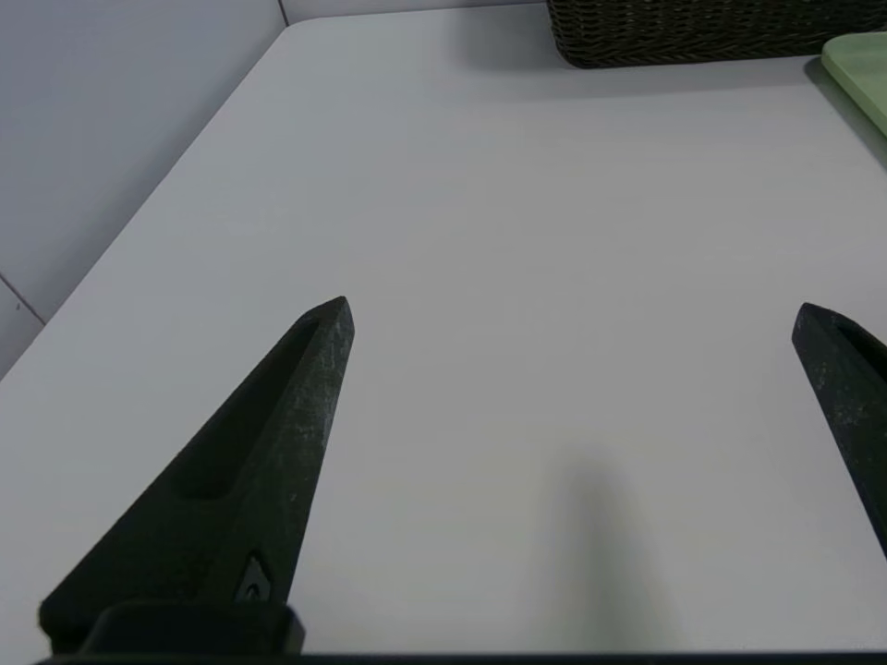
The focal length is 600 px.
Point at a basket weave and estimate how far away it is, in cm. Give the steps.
Position in the image: (613, 33)
Endpoints: (553, 33), (844, 33)
Size in pixels = 844 - 553 = 291 px
Physical size ~ 20.6 cm
Distance from the camera = focal length * physical size / size in pixels = 600 * 20.6 / 291 = 42.5 cm
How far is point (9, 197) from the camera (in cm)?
26.7
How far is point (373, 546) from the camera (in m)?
0.185
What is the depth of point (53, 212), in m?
0.291
